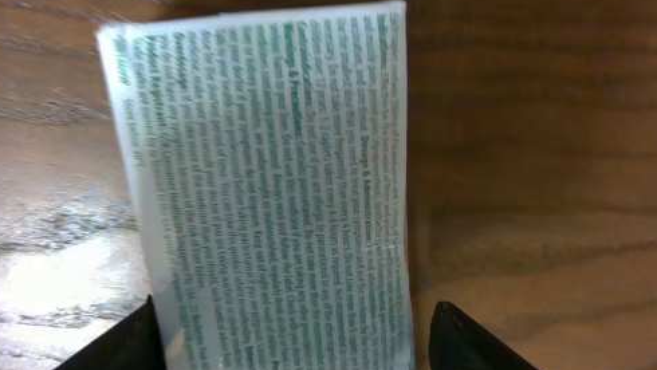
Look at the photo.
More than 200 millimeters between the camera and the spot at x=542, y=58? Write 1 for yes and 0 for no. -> 0
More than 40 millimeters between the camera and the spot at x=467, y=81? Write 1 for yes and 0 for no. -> 1
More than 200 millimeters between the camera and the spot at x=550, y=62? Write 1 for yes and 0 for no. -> 0
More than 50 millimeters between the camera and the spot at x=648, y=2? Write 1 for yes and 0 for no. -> 1
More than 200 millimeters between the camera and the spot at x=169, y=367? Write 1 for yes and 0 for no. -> 0
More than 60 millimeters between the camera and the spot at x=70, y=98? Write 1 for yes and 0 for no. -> 1
